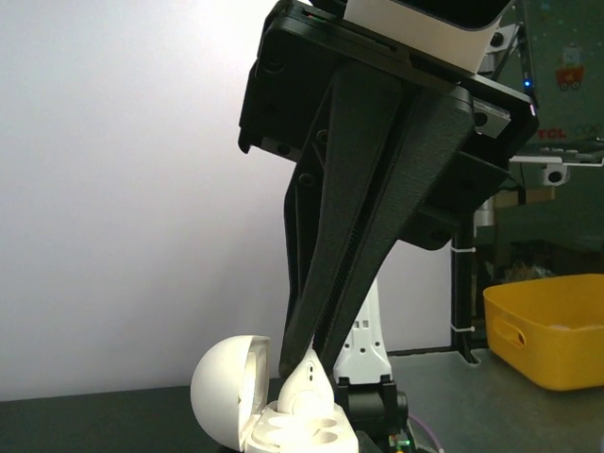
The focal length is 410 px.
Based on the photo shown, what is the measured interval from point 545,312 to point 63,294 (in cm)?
94.1

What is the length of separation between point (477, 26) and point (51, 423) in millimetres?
826

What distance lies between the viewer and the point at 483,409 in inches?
24.72

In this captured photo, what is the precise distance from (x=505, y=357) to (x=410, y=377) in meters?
0.18

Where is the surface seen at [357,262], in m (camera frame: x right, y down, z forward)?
(0.016, 0.011, 0.121)

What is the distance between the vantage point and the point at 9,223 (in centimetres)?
73.0

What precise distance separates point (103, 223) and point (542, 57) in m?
2.57

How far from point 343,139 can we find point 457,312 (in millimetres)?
766

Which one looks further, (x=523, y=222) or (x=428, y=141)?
(x=523, y=222)

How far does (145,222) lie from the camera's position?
2.437ft

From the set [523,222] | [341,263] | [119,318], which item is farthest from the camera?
[523,222]

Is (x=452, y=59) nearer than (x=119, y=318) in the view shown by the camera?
Yes

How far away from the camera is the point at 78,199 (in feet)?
2.39

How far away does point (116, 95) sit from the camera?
70.3 cm

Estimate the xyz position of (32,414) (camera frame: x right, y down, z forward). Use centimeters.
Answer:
(-47.1, 32.9, 70.4)

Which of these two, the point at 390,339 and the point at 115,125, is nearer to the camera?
the point at 115,125

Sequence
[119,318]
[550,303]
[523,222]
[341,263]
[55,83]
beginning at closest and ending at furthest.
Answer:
[341,263] < [55,83] < [119,318] < [550,303] < [523,222]

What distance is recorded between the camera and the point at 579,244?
102.83 inches

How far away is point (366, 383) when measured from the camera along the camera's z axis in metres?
0.46

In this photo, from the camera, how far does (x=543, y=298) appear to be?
0.82 m

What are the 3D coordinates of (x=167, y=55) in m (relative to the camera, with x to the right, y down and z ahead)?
(-0.229, -0.291, 0.696)

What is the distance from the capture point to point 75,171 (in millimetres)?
721

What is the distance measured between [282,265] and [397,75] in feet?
2.18
